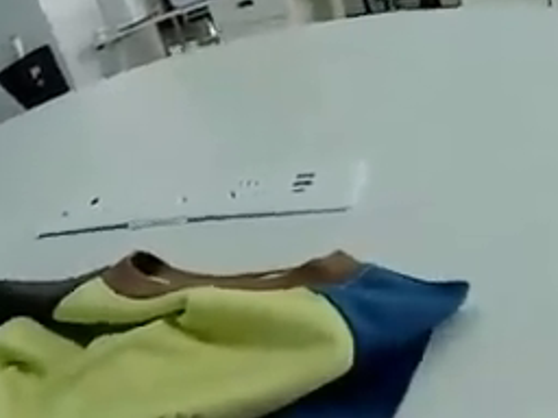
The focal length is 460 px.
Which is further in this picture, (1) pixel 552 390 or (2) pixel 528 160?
(2) pixel 528 160

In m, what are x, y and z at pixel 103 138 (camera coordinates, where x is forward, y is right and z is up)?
(0.582, -0.233, 0.102)

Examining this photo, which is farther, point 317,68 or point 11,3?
point 11,3

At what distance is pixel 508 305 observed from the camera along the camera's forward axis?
0.186 meters

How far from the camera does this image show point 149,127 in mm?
549

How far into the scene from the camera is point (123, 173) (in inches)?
17.57

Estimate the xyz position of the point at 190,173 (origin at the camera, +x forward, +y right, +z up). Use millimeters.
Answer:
(394, -76, 32)

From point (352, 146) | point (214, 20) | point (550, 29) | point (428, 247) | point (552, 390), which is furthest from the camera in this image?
point (214, 20)

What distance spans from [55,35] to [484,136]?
2688 mm

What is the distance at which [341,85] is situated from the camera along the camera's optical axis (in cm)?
48.0

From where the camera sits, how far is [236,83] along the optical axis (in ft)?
1.954

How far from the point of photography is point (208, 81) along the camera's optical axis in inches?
25.82

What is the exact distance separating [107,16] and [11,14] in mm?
676

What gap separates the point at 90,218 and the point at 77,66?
251.5 centimetres

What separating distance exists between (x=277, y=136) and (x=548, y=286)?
0.270m

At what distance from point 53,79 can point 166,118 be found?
2.262m

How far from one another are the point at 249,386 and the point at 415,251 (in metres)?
0.131

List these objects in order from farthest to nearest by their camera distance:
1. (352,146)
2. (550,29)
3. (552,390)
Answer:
(550,29) → (352,146) → (552,390)

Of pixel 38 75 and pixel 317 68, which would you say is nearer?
pixel 317 68

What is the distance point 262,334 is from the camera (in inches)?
6.02

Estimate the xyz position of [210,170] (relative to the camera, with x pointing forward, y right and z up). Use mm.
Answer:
(383, -57, 33)

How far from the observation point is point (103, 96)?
0.840 meters

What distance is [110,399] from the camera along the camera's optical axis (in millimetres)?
142
